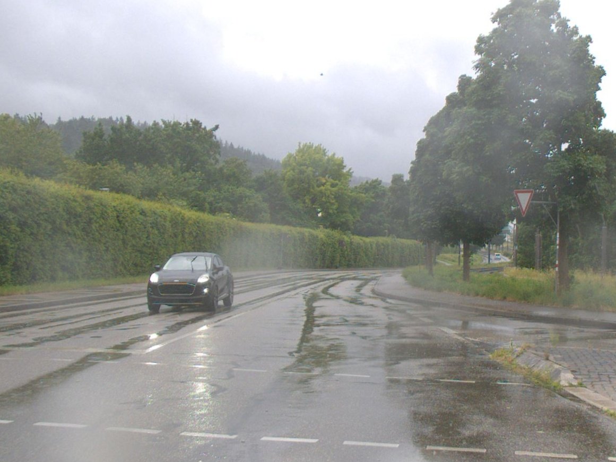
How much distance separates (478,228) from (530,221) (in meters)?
7.56

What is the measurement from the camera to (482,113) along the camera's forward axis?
86.1 feet

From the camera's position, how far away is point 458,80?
125 ft

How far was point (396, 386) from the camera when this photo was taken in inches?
395

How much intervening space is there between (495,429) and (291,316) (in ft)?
44.3

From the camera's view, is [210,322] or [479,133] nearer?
[210,322]

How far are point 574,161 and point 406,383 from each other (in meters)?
16.4

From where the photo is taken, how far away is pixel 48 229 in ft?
109

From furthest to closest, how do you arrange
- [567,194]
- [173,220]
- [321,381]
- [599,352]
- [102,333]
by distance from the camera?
[173,220], [567,194], [102,333], [599,352], [321,381]

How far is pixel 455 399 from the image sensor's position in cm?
914

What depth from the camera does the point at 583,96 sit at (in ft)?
83.3

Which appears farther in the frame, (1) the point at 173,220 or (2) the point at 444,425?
(1) the point at 173,220

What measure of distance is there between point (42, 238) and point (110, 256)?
24.9 ft

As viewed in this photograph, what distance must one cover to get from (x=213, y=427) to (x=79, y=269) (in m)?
31.0

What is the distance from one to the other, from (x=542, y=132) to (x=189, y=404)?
62.9 feet

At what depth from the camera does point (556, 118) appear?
25.5 metres

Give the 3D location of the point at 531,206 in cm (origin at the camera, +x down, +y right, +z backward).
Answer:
(-70, 644, -2436)

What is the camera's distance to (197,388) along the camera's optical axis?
9811 millimetres

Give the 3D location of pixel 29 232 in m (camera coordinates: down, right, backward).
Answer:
(0.04, -9.93, -31.60)

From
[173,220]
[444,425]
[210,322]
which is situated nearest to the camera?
[444,425]

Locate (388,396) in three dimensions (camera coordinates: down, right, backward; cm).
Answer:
(171, 87, -924)

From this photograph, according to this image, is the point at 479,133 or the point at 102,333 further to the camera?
the point at 479,133

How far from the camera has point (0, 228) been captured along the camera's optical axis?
1171 inches
